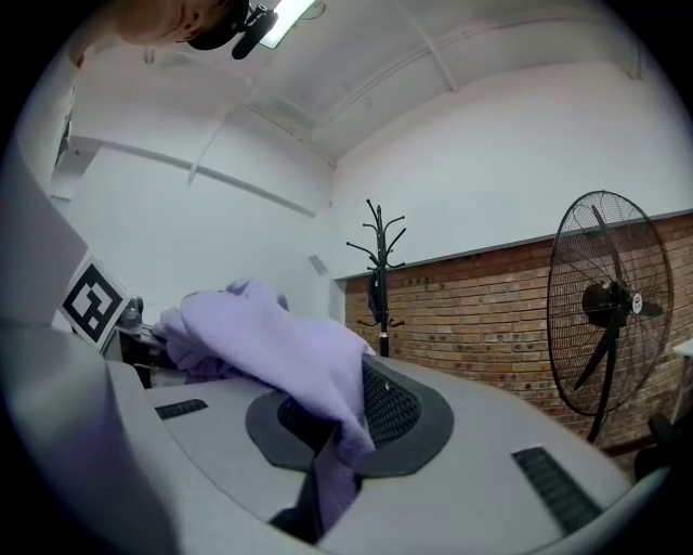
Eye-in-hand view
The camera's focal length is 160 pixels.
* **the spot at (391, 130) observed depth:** 140 centimeters
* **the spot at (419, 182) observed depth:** 111 centimeters
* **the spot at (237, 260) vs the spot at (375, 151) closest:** the spot at (237, 260)
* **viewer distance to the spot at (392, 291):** 131 centimeters
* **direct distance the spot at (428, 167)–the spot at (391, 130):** 82 centimeters
